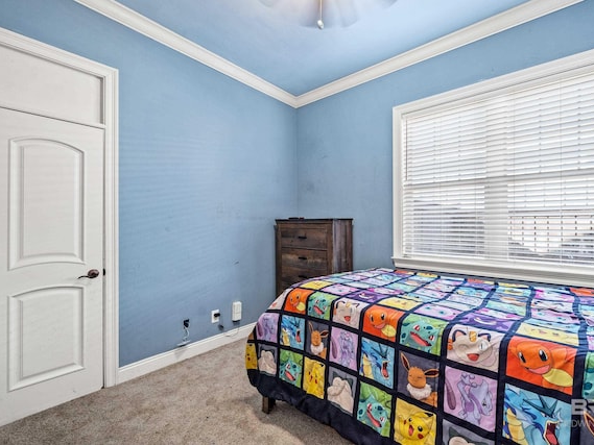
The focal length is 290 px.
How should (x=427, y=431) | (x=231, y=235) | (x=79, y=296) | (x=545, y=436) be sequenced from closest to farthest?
(x=545, y=436) < (x=427, y=431) < (x=79, y=296) < (x=231, y=235)

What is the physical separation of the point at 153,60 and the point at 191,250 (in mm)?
1585

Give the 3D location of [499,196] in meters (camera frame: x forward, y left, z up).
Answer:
(2.20, -1.58, 0.20)

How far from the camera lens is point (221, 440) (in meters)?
1.57

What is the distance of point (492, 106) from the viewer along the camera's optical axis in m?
2.23

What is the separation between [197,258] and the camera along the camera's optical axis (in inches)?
104

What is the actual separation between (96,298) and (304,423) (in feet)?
5.35

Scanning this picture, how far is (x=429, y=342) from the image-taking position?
120cm

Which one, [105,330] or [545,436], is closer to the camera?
[545,436]

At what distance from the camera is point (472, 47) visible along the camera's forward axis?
2.30 metres

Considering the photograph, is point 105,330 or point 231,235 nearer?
point 105,330

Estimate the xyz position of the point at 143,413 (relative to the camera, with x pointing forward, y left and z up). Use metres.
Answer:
(1.81, 0.94, -1.17)

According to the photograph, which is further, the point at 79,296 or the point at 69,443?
the point at 79,296

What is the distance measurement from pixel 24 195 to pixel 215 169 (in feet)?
4.45

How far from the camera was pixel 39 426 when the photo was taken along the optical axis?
5.59ft

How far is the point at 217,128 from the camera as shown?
111 inches

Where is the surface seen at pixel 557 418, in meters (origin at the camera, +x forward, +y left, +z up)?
(0.90, -0.84, -0.63)

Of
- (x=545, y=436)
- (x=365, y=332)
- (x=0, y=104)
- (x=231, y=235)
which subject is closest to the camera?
(x=545, y=436)

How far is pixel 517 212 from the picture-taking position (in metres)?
2.12

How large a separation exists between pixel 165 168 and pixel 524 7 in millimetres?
2948

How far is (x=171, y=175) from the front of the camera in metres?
2.46

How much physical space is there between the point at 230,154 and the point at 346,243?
1479mm

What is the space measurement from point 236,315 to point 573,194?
2.94 metres
